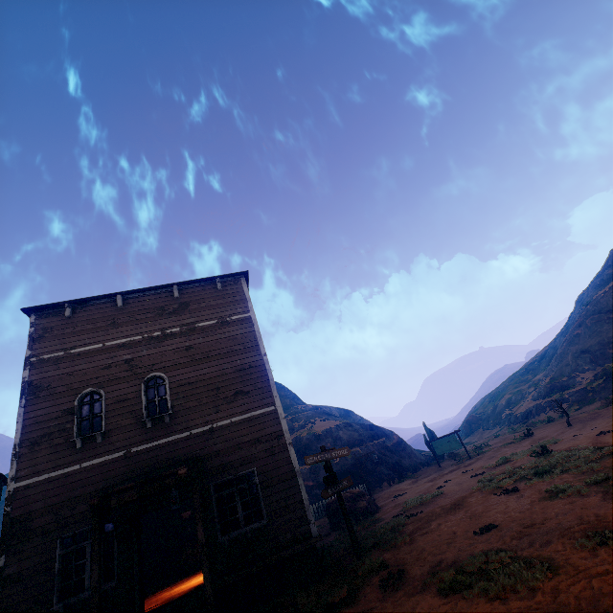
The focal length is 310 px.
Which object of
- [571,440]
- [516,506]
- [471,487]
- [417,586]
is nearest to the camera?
[417,586]

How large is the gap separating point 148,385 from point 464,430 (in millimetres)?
61723

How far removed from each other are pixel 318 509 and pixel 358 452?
26.2ft

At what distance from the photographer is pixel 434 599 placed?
5.48 metres

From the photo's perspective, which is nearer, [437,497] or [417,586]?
[417,586]

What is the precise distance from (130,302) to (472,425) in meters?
57.1

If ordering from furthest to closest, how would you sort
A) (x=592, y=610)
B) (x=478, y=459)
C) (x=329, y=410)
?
(x=329, y=410), (x=478, y=459), (x=592, y=610)

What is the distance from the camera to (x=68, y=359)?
428 inches

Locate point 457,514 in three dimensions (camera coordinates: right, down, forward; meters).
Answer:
(4.96, 6.86, 10.09)

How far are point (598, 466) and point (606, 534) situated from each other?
221 inches

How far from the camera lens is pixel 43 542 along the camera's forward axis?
8.20 meters

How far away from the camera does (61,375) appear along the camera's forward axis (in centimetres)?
1057

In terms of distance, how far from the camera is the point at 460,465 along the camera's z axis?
22344 mm

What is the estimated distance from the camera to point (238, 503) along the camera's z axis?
9.30 m

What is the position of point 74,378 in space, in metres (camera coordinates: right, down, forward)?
(-8.00, 2.49, 10.55)

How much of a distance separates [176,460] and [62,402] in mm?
4305

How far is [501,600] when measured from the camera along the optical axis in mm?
4750

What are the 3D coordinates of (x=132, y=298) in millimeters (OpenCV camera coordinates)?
(-7125, -334, 12562)

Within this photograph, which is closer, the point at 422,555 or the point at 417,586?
the point at 417,586

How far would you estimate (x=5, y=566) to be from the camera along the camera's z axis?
787 centimetres

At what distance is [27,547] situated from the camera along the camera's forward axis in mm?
8109

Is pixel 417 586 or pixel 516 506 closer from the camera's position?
pixel 417 586

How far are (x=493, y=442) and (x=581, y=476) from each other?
25.9 m
